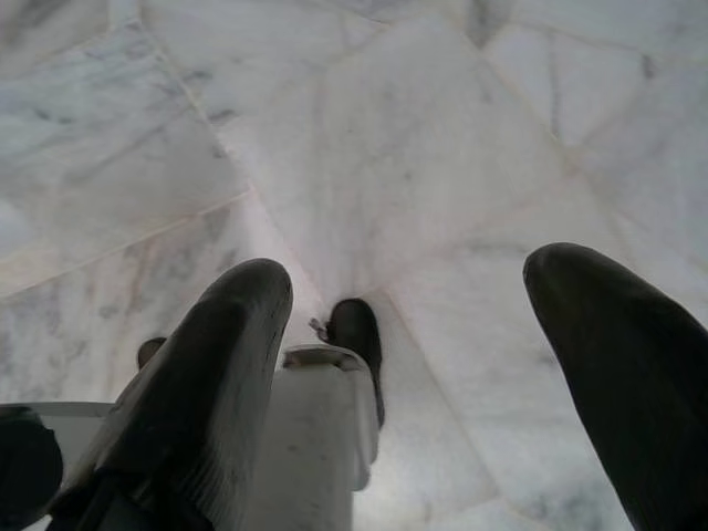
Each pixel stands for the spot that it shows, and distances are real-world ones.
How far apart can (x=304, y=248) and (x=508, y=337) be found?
306mm

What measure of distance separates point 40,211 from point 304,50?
0.460 meters

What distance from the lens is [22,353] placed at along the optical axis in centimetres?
66.1

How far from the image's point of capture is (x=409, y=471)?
61.4cm

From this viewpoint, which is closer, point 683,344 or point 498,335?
point 683,344

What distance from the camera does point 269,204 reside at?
637 millimetres

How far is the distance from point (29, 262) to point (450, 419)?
65.9 cm

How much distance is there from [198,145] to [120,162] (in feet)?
0.400

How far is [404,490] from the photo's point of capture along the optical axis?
61.5 centimetres

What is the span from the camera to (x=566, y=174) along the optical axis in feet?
1.979

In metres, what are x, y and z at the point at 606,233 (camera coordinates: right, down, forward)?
(0.342, -0.035, 0.601)

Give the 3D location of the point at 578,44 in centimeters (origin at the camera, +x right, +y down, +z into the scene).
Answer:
(30.2, -29.0, 59.9)

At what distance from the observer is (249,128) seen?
639mm

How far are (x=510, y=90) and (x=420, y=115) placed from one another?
12.6cm

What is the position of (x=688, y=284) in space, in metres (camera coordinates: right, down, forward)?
(0.450, 0.034, 0.596)

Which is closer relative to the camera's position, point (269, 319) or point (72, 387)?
point (269, 319)

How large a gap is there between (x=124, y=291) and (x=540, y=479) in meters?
0.644

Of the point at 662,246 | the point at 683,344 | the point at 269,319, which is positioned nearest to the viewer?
the point at 683,344

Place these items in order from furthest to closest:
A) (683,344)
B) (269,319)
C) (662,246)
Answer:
1. (662,246)
2. (269,319)
3. (683,344)

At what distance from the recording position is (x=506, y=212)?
0.608 m

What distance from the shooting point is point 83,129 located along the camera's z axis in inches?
25.98

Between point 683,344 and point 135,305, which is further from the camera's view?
point 135,305

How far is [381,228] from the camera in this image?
0.623 metres
